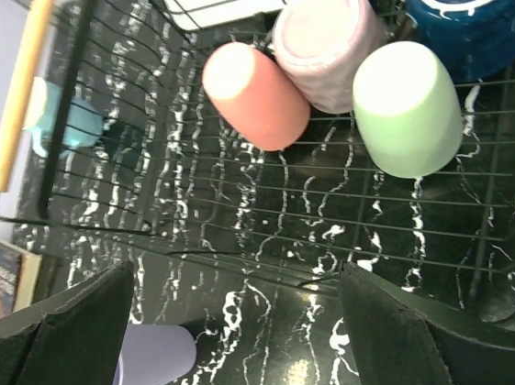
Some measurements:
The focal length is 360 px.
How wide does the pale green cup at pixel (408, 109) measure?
6.8 cm

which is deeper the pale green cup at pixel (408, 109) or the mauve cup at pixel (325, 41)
the mauve cup

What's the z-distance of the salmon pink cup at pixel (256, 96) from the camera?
31.1 cm

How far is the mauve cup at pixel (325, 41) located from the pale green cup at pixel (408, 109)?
10.7 cm

